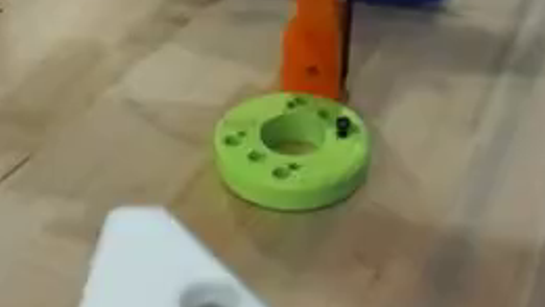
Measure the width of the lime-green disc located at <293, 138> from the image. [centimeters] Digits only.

8.4

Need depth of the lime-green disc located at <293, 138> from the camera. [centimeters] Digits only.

45.0

